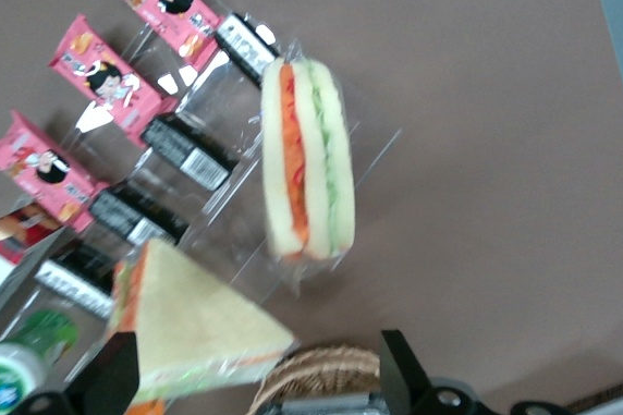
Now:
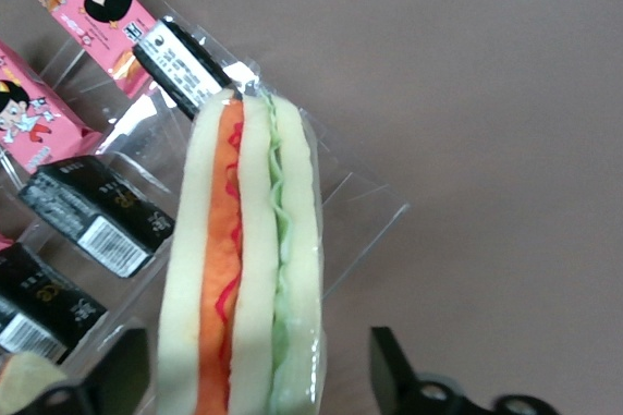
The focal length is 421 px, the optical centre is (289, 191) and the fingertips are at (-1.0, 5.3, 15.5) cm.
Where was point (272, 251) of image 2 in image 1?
[322, 150]
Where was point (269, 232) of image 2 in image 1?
[318, 140]
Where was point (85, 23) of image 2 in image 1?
[160, 15]
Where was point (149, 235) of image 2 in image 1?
[226, 162]
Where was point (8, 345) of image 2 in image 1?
[136, 240]
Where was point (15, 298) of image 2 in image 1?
[139, 209]
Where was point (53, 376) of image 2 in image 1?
[176, 252]
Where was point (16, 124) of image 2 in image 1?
[113, 94]
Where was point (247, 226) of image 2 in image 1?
[305, 137]
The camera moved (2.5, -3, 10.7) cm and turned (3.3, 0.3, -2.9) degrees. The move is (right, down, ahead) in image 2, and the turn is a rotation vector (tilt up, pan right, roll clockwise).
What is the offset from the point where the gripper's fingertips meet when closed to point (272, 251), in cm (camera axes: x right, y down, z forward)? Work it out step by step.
Match in image 1: (322, 150)
Lens distortion: small
With the camera's turn undone = (322, 150) rotated by (-3.3, -0.3, 2.9) degrees = (321, 176)
Disparity in y = 176 − 251 = -75 px
Pixels from centre = 176 − 191 = -15 px
Depth = (focal length × move down − pixels from centre × move ahead) ÷ disparity = (421 × (-3) − (-15) × 10.7) ÷ (-75) = (-1263 − (-160.5)) ÷ (-75) = -1102.5 ÷ (-75) = 14.7 cm
Right of the camera = (x − centre x) × depth ÷ focal length = (272 − 289) × 14.7 ÷ 421 = -0.6 cm
Down from the camera = (y − centre y) × depth ÷ focal length = (251 − 191) × 14.7 ÷ 421 = 2.1 cm
Offset = (right, down, depth) − fingertips = (-0.6, 2.1, 14.7) − (-1.0, 5.3, 15.5) = (0.4, -3.2, -0.8) cm
Would the fingertips close on that exact spot? no
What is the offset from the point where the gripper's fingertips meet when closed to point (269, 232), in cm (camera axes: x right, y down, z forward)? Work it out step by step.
Match in image 1: (318, 140)
Lens distortion: small
With the camera's turn undone = (318, 140) rotated by (-3.3, -0.3, 2.9) degrees = (318, 166)
Disparity in y = 166 − 232 = -66 px
Pixels from centre = 166 − 191 = -25 px
Depth = (focal length × move down − pixels from centre × move ahead) ÷ disparity = (421 × (-3) − (-25) × 10.7) ÷ (-66) = (-1263 − (-267.5)) ÷ (-66) = -995.5 ÷ (-66) = 15.1 cm
Right of the camera = (x − centre x) × depth ÷ focal length = (269 − 289) × 15.1 ÷ 421 = -0.7 cm
Down from the camera = (y − centre y) × depth ÷ focal length = (232 − 191) × 15.1 ÷ 421 = 1.5 cm
Offset = (right, down, depth) − fingertips = (-0.7, 1.5, 15.1) − (-1.0, 5.3, 15.5) = (0.3, -3.8, -0.4) cm
Would the fingertips close on that exact spot? no
